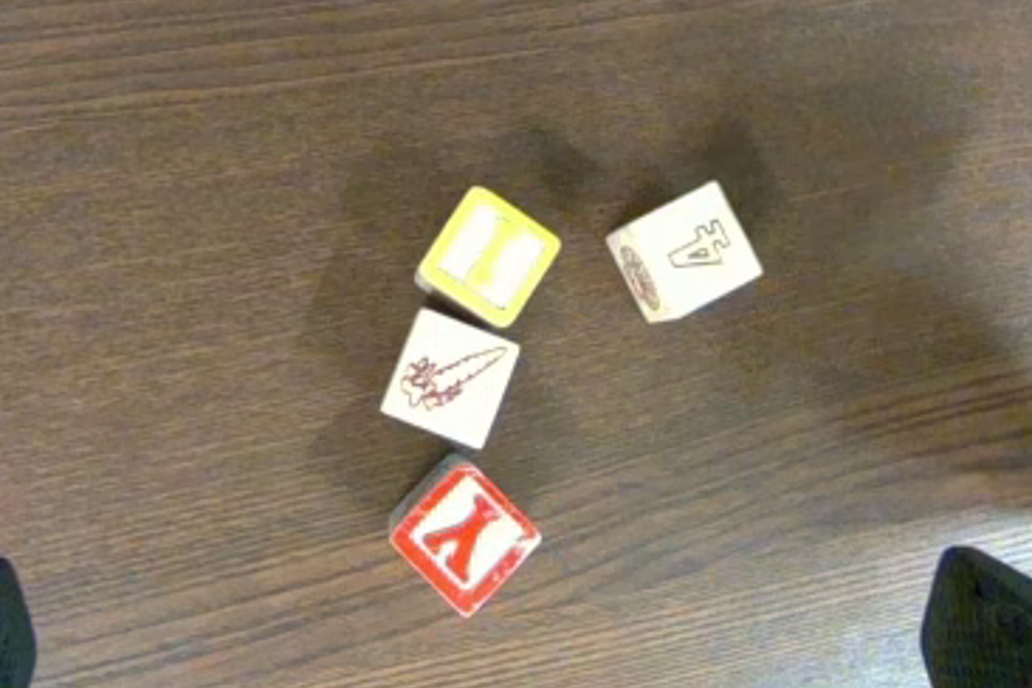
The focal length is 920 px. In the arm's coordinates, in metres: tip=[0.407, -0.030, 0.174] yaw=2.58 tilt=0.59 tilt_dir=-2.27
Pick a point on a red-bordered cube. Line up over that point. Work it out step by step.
Red-bordered cube: pixel (466, 537)
Where the gripper would land: (428, 474)
Gap right in the picture ≈ 0.010 m
Gap up in the picture ≈ -0.016 m
Picture right, in the arm's axes = (cos(yaw), sin(yaw)) = (cos(2.58), sin(2.58)) = (-0.846, 0.533)
Picture up, in the arm's axes = (-sin(yaw), cos(yaw)) = (-0.533, -0.846)
Move = gap right × picture right + gap up × picture up = 0.010 × (-0.846, 0.533) + (-0.016) × (-0.533, -0.846) = (0.000, 0.019) m
New position = tip + move = (0.407, -0.030) + (0.000, 0.019) = (0.407, -0.011) m
Distance to move = √(0.000² + 0.019²) = 0.019 m
Lined up to begin with (within 0.02 m)? 0.019 < 0.02, so yes
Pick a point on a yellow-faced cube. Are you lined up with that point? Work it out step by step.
Yellow-faced cube: pixel (492, 252)
Where the gripper would land: (428, 474)
Gap right in the picture ≈ 0.016 m
Gap up in the picture ≈ 0.061 m
Picture right, in the arm's axes = (cos(yaw), sin(yaw)) = (cos(2.58), sin(2.58)) = (-0.846, 0.533)
Picture up, in the arm's axes = (-sin(yaw), cos(yaw)) = (-0.533, -0.846)
Move = gap right × picture right + gap up × picture up = 0.016 × (-0.846, 0.533) + 0.061 × (-0.533, -0.846) = (-0.046, -0.043) m
New position = tip + move = (0.407, -0.030) + (-0.046, -0.043) = (0.361, -0.073) m
Distance to move = √((-0.046)² + (-0.043)²) = 0.063 m
Lined up (within 0.02 m)? 0.063 ≥ 0.02, so no
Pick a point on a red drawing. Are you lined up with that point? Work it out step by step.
Red drawing: pixel (430, 393)
Where the gripper would land: (428, 474)
Gap right in the picture ≈ 0.000 m
Gap up in the picture ≈ 0.022 m
Picture right, in the arm's axes = (cos(yaw), sin(yaw)) = (cos(2.58), sin(2.58)) = (-0.846, 0.533)
Picture up, in the arm's axes = (-sin(yaw), cos(yaw)) = (-0.533, -0.846)
Move = gap right × picture right + gap up × picture up = 0.000 × (-0.846, 0.533) + 0.022 × (-0.533, -0.846) = (-0.012, -0.019) m
New position = tip + move = (0.407, -0.030) + (-0.012, -0.019) = (0.395, -0.049) m
Distance to move = √((-0.012)² + (-0.019)²) = 0.022 m
Lined up (within 0.02 m)? 0.022 ≥ 0.02, so no
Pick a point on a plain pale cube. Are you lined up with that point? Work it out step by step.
Plain pale cube: pixel (686, 255)
Where the gripper would land: (428, 474)
Gap right in the picture ≈ 0.072 m
Gap up in the picture ≈ 0.062 m
Picture right, in the arm's axes = (cos(yaw), sin(yaw)) = (cos(2.58), sin(2.58)) = (-0.846, 0.533)
Picture up, in the arm's axes = (-sin(yaw), cos(yaw)) = (-0.533, -0.846)
Move = gap right × picture right + gap up × picture up = 0.072 × (-0.846, 0.533) + 0.062 × (-0.533, -0.846) = (-0.094, -0.014) m
New position = tip + move = (0.407, -0.030) + (-0.094, -0.014) = (0.313, -0.044) m
Distance to move = √((-0.094)² + (-0.014)²) = 0.095 m
Lined up (within 0.02 m)? 0.095 ≥ 0.02, so no
